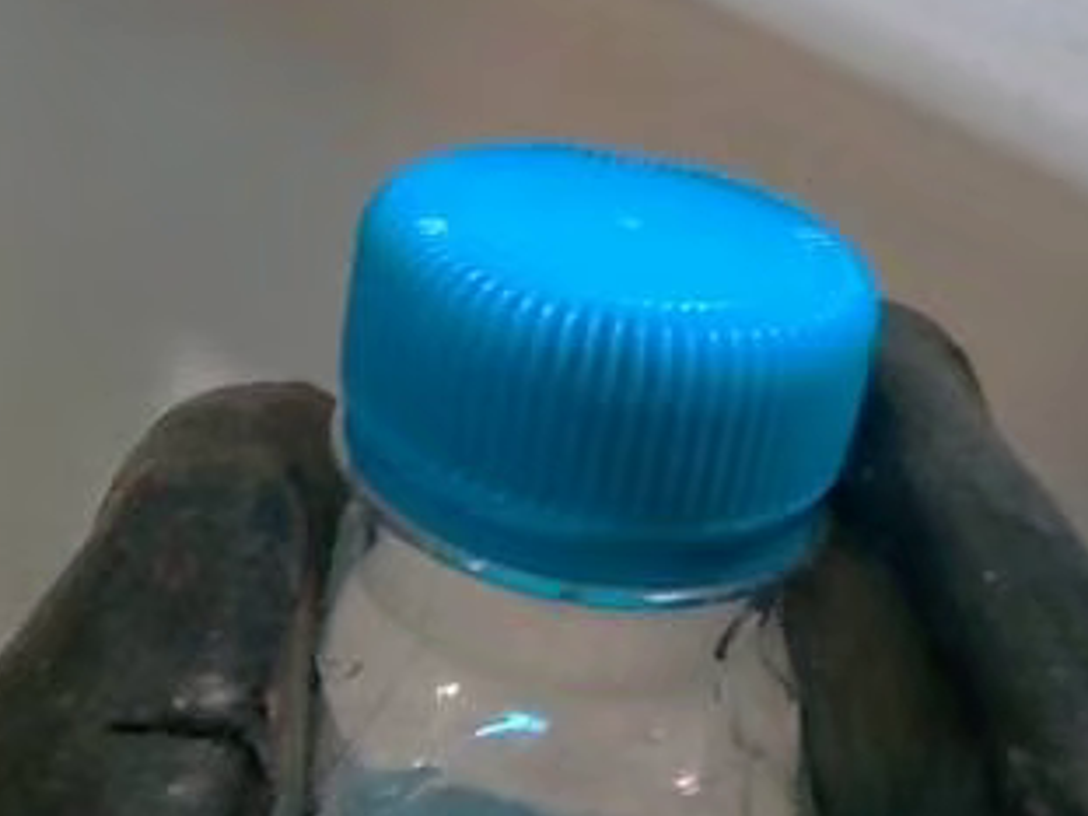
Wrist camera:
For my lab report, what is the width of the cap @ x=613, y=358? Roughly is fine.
3 cm

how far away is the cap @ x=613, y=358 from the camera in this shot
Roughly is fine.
7 cm

